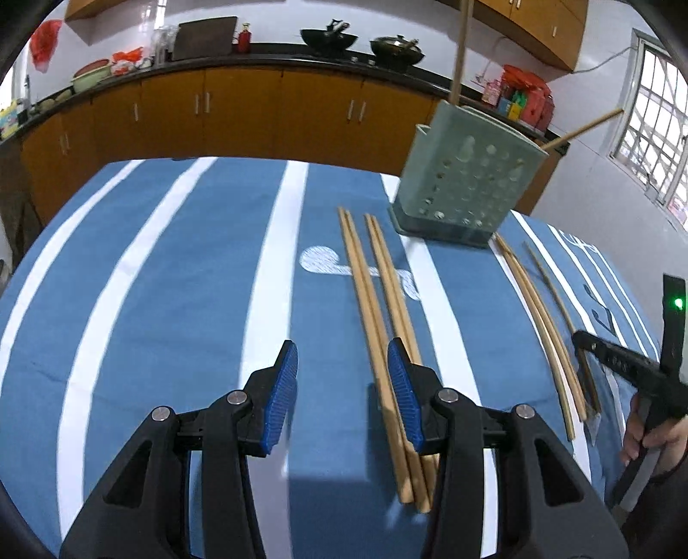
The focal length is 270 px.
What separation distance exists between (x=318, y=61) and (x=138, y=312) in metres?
1.285

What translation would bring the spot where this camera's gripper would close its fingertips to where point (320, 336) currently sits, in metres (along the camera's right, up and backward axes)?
(-0.014, -0.004, -0.043)

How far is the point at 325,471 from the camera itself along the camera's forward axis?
0.377 ft

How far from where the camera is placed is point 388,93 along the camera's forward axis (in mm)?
1060

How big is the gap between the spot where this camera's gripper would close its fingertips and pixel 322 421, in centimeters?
4.7

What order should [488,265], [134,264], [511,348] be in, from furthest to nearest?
[488,265]
[511,348]
[134,264]

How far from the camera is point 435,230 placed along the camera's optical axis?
0.273 m

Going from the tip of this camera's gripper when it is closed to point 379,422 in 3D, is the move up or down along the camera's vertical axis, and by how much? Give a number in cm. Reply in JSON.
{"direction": "down", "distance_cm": 5.0}

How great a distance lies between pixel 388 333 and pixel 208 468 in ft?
0.503

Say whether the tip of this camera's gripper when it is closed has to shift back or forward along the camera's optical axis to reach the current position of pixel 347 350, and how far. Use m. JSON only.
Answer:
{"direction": "forward", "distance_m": 0.040}

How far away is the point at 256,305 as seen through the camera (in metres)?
0.179

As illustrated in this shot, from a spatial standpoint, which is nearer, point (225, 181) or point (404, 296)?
point (404, 296)

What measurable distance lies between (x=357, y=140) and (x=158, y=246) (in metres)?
1.282

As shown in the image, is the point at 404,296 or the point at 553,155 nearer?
the point at 404,296

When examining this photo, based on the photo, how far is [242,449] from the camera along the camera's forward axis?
6.1cm

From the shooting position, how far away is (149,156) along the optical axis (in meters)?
1.068

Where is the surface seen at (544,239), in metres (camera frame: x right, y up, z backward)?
(0.374, 0.074, -0.385)

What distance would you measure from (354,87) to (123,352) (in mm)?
1334

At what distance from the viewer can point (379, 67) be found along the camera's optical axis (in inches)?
42.65

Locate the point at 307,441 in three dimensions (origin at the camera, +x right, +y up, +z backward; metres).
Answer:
(-0.019, -0.089, -0.125)

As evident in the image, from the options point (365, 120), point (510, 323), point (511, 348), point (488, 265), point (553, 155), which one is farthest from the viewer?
point (553, 155)

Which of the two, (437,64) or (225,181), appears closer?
(225,181)

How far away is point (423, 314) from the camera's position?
0.205 meters

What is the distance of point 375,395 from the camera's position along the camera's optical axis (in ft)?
0.497

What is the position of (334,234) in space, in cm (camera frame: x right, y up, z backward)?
(-0.8, 4.2, -24.9)

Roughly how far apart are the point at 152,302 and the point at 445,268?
0.852ft

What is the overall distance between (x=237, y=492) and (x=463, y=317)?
8.32 inches
